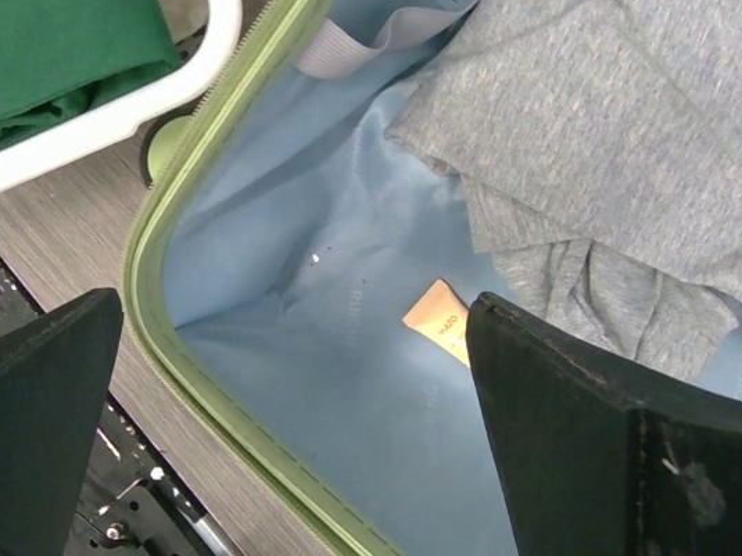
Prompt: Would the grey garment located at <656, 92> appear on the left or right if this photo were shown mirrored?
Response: left

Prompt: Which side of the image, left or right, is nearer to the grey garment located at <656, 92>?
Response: right

